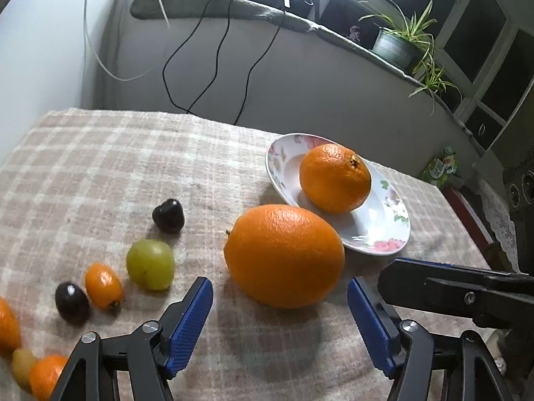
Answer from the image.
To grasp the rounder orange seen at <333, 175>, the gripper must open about 7.2 cm.
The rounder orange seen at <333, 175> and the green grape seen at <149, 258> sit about 16.0 cm from each other.
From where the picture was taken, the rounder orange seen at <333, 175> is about 19.9 cm away.
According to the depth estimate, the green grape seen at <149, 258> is 12.0 cm from the camera.
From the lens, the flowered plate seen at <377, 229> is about 23.9 cm away.
